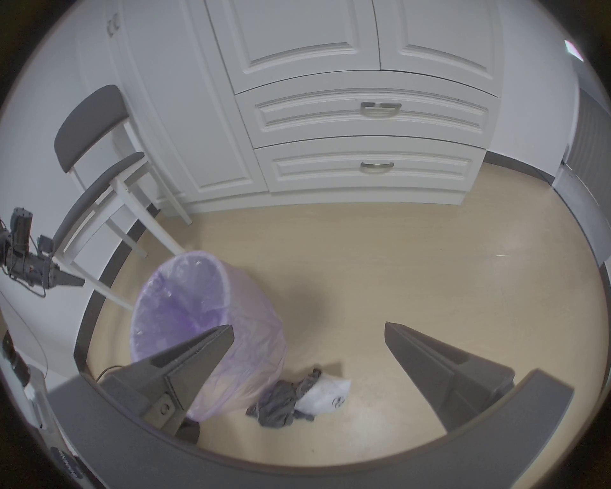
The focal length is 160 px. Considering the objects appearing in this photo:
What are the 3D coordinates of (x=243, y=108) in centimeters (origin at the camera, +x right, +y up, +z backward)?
(-18.1, 39.8, -38.0)

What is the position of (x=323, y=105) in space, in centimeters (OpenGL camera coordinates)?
(4.8, 37.3, -36.0)

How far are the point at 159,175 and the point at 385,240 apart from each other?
0.944m

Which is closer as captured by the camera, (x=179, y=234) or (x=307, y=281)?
(x=307, y=281)

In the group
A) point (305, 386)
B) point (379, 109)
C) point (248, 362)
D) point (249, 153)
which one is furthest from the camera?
point (249, 153)

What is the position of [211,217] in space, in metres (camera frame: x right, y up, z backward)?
(-0.474, 0.135, -0.752)

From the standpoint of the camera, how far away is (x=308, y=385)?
0.829 feet

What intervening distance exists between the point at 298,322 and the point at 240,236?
410 mm

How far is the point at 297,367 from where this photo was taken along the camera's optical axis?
32.6 centimetres

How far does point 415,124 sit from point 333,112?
0.781 ft

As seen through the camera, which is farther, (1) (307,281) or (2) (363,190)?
(2) (363,190)

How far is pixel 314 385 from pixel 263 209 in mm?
650

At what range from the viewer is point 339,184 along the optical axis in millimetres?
561

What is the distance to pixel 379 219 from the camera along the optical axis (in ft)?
1.825

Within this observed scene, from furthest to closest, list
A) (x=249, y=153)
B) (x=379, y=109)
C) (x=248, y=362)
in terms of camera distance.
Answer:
1. (x=249, y=153)
2. (x=379, y=109)
3. (x=248, y=362)

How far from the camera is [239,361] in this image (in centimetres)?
18.0

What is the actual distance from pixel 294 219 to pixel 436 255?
0.507m

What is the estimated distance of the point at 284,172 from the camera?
55.4cm

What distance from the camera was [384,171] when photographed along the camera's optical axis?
1.611 ft

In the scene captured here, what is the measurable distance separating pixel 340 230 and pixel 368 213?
13.6 centimetres

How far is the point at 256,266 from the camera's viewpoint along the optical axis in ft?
1.714

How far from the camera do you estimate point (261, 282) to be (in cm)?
48.3
